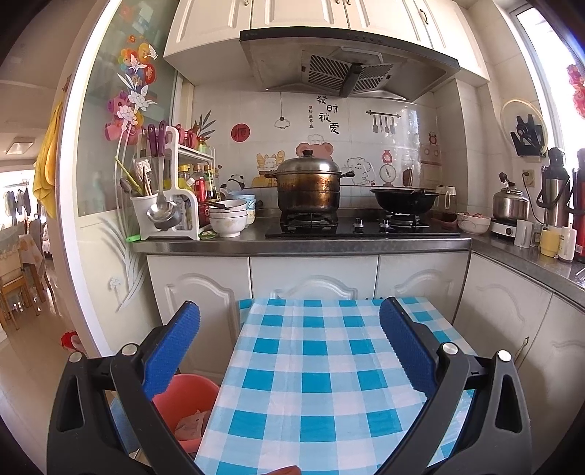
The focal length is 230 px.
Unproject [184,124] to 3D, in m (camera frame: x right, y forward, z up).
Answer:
(-0.578, 1.031, 0.636)

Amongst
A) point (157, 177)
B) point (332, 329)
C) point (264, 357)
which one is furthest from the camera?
point (157, 177)

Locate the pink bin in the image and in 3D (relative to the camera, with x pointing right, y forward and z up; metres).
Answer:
(182, 409), at (-0.294, 0.433, -0.474)

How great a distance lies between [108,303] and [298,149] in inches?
43.65

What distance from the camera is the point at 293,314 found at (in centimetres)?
62.7

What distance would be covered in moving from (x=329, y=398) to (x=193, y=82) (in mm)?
1485

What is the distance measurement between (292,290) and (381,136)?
3.124ft

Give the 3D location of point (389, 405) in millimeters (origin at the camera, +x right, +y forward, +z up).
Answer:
(182, 291, -301)

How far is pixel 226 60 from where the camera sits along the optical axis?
792mm

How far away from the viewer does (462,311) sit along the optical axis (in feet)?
2.20

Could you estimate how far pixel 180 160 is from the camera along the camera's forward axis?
71.7cm

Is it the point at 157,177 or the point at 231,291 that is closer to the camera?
the point at 157,177

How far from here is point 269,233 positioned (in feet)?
2.44

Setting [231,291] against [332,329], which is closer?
[332,329]

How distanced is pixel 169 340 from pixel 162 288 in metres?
0.79

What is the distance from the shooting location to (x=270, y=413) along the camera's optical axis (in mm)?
296

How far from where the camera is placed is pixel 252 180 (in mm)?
1151

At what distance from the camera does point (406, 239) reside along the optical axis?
0.64 metres
